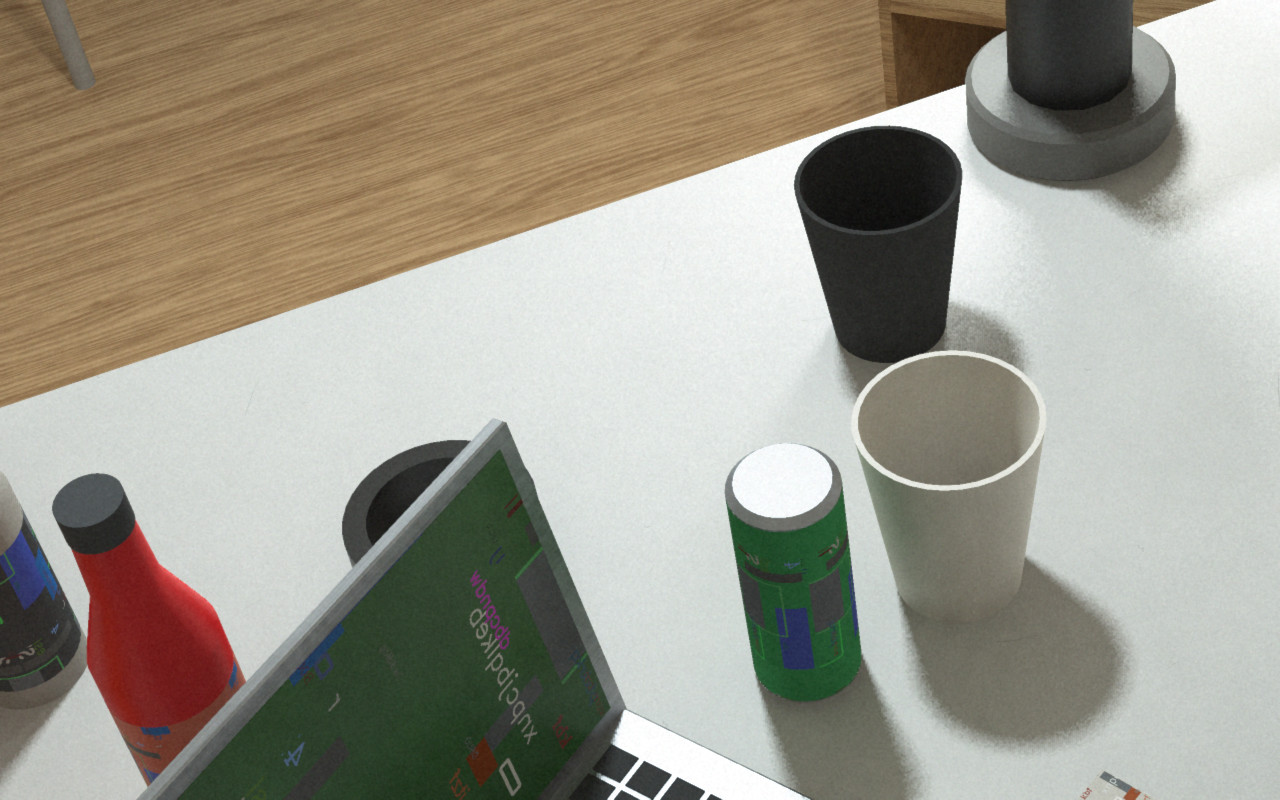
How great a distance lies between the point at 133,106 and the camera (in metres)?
2.944

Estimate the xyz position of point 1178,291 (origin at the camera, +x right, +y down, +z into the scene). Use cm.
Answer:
(29.8, -6.0, 126.5)

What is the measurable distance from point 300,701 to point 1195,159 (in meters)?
0.676

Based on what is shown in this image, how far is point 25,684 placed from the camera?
3.793 ft

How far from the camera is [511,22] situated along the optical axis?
2.957 m

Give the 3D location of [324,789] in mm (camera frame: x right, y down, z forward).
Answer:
(-131, 161, 945)

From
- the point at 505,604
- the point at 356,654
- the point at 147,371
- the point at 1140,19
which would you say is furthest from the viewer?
the point at 1140,19

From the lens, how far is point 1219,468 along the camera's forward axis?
3.842 ft

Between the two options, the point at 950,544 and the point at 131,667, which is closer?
the point at 131,667

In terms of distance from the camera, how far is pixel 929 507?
3.443ft

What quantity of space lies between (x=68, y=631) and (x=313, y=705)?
282 mm

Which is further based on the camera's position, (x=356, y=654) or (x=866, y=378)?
(x=866, y=378)

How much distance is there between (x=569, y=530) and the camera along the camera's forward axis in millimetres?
1203

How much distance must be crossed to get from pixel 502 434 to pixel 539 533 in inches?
2.29

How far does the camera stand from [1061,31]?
1.293 m

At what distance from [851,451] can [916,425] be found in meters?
0.098

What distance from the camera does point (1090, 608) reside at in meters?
1.120
